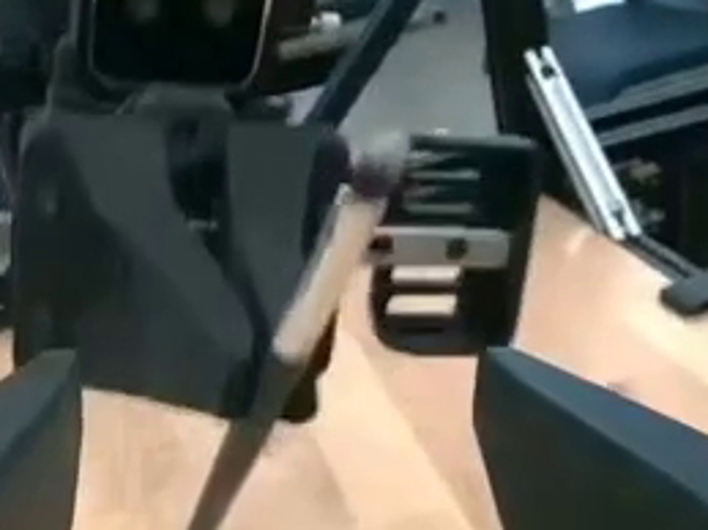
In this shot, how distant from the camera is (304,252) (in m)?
0.183

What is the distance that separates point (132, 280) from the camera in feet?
0.557

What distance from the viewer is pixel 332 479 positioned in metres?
0.451

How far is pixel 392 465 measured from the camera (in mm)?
455

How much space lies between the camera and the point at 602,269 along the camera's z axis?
59.7cm

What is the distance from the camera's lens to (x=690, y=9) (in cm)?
215.8

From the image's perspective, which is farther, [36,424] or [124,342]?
[124,342]

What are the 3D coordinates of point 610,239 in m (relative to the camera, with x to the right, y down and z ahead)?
(0.167, -0.018, 0.633)

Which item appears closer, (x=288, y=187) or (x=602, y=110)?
(x=288, y=187)

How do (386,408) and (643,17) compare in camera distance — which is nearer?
(386,408)

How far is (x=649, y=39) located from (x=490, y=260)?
76.90 inches

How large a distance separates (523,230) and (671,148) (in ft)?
1.831

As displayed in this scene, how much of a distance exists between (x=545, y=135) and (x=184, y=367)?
573 millimetres

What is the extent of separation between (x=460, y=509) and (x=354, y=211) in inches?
12.36

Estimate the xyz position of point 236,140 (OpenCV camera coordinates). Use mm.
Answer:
(-27, -28, 198)

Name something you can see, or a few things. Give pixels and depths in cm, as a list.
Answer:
- thin dark stick (269,381): 14.4 cm

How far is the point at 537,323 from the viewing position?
21.75 inches

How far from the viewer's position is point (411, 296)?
240 mm
